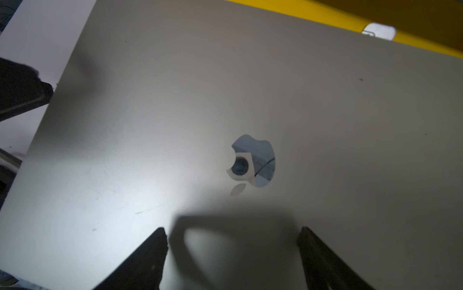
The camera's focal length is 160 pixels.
Which direction and how far sideways to align the fingertips with the apple logo seen at (255,161)? (Unit: inches) Digits only. Count right as positive. -> 0.6
how far is the apple logo seen at (255,161) in front of gripper along the direction its pointing
(Unit: inches) Digits only. -> 1.0
